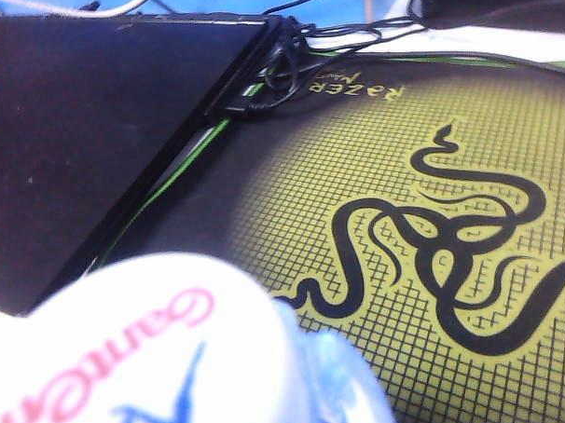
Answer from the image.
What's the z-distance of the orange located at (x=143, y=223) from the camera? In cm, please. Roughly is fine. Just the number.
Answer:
no orange in this image
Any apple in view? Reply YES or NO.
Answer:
NO
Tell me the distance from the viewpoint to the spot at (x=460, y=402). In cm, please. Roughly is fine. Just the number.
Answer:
14
